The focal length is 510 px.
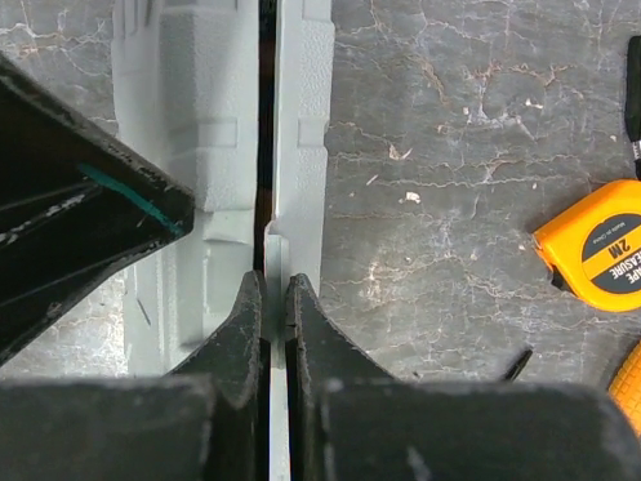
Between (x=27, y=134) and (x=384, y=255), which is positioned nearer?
(x=27, y=134)

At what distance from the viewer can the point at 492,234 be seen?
0.27 m

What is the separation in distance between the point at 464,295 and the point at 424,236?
0.04 metres

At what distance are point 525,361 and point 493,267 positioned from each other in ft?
0.18

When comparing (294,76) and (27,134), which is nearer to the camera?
(27,134)

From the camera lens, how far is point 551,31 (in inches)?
10.09

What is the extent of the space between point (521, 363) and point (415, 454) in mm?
277

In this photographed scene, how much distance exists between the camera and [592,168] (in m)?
0.27

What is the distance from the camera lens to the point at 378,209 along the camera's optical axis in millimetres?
271

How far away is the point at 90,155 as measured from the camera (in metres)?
0.10

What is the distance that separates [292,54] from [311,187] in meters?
0.04

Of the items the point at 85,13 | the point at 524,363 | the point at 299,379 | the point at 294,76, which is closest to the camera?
the point at 299,379

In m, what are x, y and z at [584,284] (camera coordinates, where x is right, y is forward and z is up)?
(0.131, 0.259, -0.022)

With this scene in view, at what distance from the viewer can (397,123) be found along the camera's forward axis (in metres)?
0.26

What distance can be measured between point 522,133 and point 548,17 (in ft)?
0.19

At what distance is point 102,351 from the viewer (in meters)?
0.28

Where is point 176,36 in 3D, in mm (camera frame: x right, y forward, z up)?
(-38, 128, 53)

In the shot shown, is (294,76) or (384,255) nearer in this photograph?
(294,76)

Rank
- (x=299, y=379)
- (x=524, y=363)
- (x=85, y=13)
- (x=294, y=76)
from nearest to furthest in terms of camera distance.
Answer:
(x=299, y=379) < (x=294, y=76) < (x=85, y=13) < (x=524, y=363)

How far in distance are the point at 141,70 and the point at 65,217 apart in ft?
0.21

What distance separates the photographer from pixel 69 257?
0.10 metres

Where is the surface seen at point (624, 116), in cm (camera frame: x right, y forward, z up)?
(15.3, 26.2, 6.3)

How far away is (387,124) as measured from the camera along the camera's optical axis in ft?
0.86
